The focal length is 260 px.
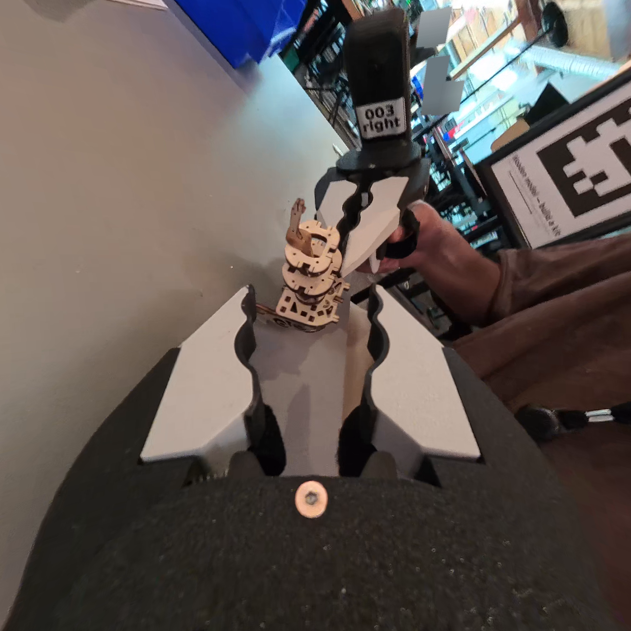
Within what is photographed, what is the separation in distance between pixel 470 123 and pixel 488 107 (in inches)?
13.59

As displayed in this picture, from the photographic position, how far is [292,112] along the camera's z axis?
0.415 meters

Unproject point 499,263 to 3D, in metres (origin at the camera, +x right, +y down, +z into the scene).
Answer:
(0.259, -0.074, 0.373)

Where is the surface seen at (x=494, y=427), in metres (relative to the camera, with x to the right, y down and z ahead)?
(0.045, 0.028, 0.067)

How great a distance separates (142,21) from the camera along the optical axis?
0.236m

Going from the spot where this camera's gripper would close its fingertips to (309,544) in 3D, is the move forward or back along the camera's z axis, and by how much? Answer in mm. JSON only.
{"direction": "back", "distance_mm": 108}

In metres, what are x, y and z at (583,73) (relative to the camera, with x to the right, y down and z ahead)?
(3.778, -3.421, 3.736)

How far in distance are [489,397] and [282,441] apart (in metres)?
0.133

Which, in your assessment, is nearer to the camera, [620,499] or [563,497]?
[563,497]

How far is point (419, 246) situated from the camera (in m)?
0.289

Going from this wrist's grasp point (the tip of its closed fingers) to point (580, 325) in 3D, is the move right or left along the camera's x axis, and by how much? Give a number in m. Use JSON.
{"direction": "right", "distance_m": 0.261}

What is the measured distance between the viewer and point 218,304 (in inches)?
7.02

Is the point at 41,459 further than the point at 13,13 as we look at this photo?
No

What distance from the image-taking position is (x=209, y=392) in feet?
0.247

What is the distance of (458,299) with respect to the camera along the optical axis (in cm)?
37.2

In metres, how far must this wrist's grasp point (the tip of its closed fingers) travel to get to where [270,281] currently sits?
0.082

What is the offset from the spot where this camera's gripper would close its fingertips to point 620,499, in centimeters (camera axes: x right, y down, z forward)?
(22.1, 14.8, 3.9)

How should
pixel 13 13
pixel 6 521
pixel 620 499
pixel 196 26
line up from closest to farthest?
pixel 6 521, pixel 13 13, pixel 620 499, pixel 196 26

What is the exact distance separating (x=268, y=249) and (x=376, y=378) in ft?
0.613

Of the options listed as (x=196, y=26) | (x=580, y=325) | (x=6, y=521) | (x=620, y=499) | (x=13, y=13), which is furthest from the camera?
(x=196, y=26)

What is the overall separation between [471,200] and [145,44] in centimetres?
225.1

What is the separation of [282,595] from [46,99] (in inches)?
9.63

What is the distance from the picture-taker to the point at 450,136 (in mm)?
4576

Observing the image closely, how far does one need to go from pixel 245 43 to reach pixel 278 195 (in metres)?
0.188

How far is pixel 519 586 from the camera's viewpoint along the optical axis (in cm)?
4.0

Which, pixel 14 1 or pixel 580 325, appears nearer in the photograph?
pixel 14 1

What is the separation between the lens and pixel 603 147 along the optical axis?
0.431m
